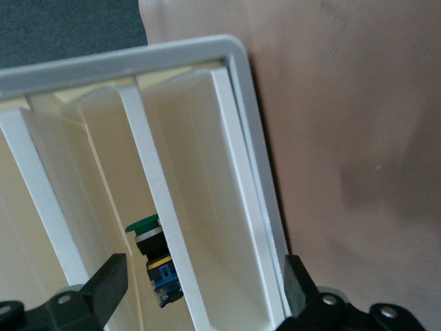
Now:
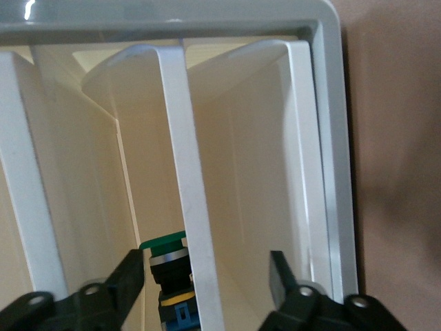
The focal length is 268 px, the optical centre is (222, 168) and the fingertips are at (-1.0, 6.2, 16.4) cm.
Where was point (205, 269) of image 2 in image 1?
[177, 242]
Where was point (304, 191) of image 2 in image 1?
[238, 176]
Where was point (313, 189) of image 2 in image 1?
[244, 174]
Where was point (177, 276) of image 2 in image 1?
[158, 246]
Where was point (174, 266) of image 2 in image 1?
[154, 240]
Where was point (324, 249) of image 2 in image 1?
[258, 215]
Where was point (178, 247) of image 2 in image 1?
[155, 225]
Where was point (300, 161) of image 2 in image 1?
[233, 156]
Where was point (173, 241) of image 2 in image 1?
[151, 222]
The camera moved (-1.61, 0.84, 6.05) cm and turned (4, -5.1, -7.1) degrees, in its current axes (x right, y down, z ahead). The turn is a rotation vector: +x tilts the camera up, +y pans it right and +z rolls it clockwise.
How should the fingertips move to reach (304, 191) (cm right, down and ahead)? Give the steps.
Same point in image 1: (238, 176)
Lens distortion: small
Without the rotation = (238, 176) rotated by (-4, 5.1, 7.1) degrees = (260, 198)
Shift in x = 260 − 304 = -44 px
Pixels from centre = 260 − 222 = 38 px
Depth = (focal length × move right − pixels from centre × move ahead) / shift = (268 × (-1.61) − 38 × 6.05) / (-44) = (-431.48 − 229.9) / (-44) = -661.38 / (-44) = 15.0 cm
Right of the camera = (x − centre x) × depth / focal length = (304 − 222) × 15.0 / 268 = 4.6 cm
Down from the camera = (y − centre y) × depth / focal length = (191 − 168) × 15.0 / 268 = 1.3 cm
Offset = (right, down, depth) − fingertips = (4.6, 1.3, 15.0) − (-1.0, 6.2, 16.4) = (5.6, -4.9, -1.4) cm
If I closed now, would that point be between the fingertips? no
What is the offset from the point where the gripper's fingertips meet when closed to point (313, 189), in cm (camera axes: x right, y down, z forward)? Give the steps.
Same point in image 1: (244, 174)
Lens distortion: small
Without the rotation = (244, 174) rotated by (-4, 5.1, 7.1) degrees = (266, 197)
Shift in x = 266 − 313 = -47 px
Pixels from centre = 266 − 222 = 44 px
Depth = (focal length × move right − pixels from centre × move ahead) / shift = (268 × (-1.61) − 44 × 6.05) / (-47) = (-431.48 − 266.2) / (-47) = -697.68 / (-47) = 14.8 cm
Right of the camera = (x − centre x) × depth / focal length = (313 − 222) × 14.8 / 268 = 5.0 cm
Down from the camera = (y − centre y) × depth / focal length = (189 − 168) × 14.8 / 268 = 1.2 cm
Offset = (right, down, depth) − fingertips = (5.0, 1.2, 14.8) − (-1.0, 6.2, 16.4) = (6.0, -5.0, -1.6) cm
If I closed now, would that point be between the fingertips? no
